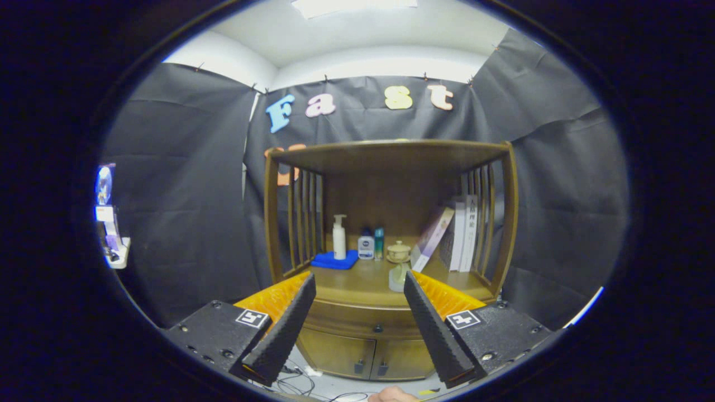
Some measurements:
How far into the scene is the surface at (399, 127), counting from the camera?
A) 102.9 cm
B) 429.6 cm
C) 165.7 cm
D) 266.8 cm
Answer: A
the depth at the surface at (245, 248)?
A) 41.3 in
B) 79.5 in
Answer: A
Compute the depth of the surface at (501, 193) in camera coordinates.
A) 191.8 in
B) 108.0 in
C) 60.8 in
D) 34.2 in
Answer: D
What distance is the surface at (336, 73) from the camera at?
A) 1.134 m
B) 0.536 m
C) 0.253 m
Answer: A
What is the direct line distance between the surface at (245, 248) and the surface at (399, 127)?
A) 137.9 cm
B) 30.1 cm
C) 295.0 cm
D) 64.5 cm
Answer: A
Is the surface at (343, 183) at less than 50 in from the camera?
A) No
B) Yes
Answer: B
